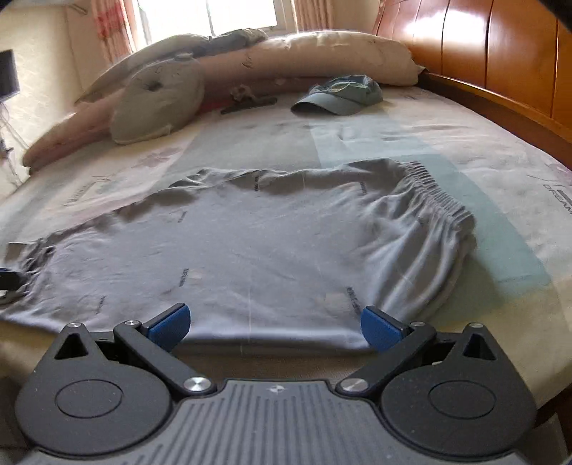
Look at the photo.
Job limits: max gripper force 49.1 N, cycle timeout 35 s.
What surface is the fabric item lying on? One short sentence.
It's lying on a bed with a pale patterned cover.
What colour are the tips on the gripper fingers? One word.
Blue
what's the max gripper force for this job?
49.1 N
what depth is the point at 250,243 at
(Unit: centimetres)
21.9
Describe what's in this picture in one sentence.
A grey-blue piece of clothing or cloth lies spread on a bed with a cap, pillows and a wooden headboard behind it, and a black gripper with blue-tipped fingers shows at the bottom.
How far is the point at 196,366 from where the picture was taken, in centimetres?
14.6
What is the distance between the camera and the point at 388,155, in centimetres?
31.8
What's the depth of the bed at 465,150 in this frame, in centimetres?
30.7
